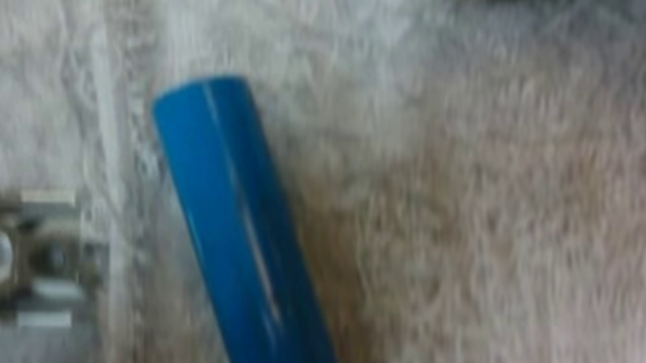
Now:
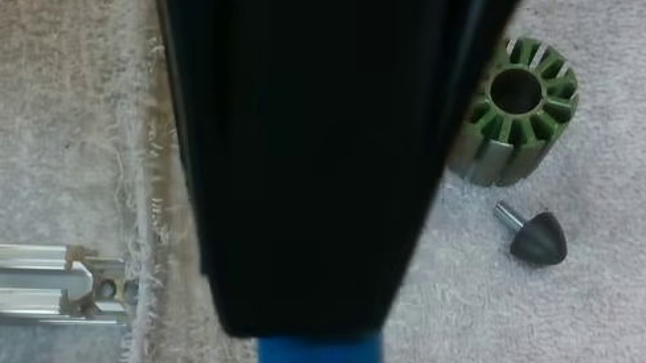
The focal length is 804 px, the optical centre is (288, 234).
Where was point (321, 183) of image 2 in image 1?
moved
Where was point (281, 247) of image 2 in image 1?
moved
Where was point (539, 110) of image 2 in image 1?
out of view
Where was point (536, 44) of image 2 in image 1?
out of view
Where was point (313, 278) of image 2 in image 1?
moved
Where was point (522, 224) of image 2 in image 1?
out of view
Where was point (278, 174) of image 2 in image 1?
moved
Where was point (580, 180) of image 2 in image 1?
out of view
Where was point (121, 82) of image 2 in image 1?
out of view
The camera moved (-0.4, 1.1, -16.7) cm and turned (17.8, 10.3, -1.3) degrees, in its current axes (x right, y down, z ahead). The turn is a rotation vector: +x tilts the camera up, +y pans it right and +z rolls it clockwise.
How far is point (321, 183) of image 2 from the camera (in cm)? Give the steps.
Match in image 1: it moved, so can't triangulate
Depth by eye ≈ 7.0 cm
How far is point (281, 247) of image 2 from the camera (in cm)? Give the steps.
Match in image 1: it moved, so can't triangulate
Depth by eye ≈ 7.5 cm
